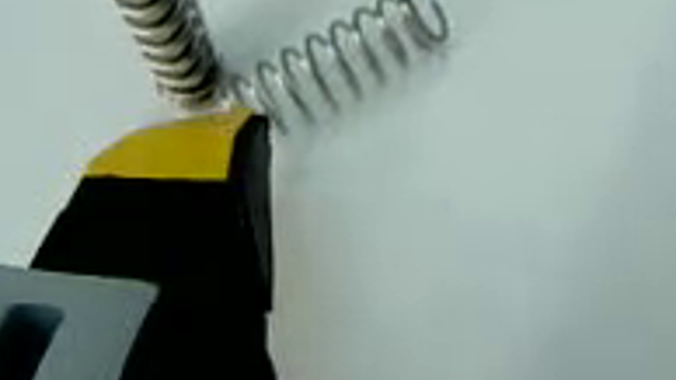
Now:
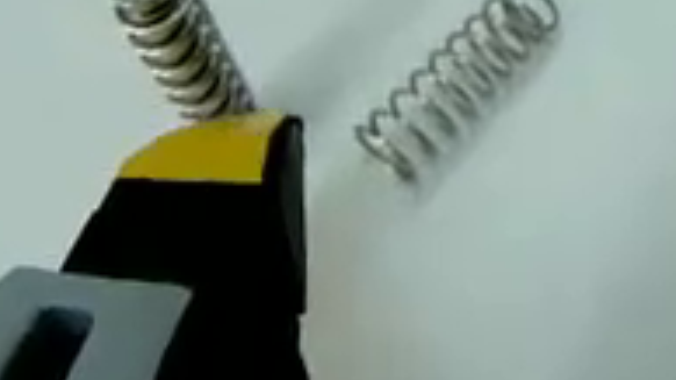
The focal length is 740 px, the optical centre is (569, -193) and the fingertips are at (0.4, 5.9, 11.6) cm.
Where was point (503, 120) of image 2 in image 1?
[459, 91]
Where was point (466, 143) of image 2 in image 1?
[422, 109]
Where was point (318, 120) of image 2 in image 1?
[274, 74]
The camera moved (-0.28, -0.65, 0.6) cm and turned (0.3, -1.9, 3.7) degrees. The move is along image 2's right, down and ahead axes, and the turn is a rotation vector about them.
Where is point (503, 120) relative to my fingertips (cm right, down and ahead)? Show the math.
Match in image 1: (459, 91)
Lens distortion: too large to triangulate
Depth ~ 14.6 cm
Right of the camera ~ -1.4 cm
Down from the camera ~ 6.6 cm
From the fingertips = (right, down, depth) - fingertips = (-1.4, 6.6, 14.6) - (0.4, 5.9, 11.6) = (-1.8, 0.7, 3.0) cm
Between the fingers? no
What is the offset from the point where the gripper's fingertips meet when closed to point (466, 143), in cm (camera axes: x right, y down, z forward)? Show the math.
Match in image 1: (422, 109)
Lens distortion: too large to triangulate
Depth ~ 14.1 cm
Right of the camera ~ -2.1 cm
Down from the camera ~ 7.0 cm
From the fingertips = (right, down, depth) - fingertips = (-2.1, 7.0, 14.1) - (0.4, 5.9, 11.6) = (-2.5, 1.1, 2.5) cm
Between the fingers? no
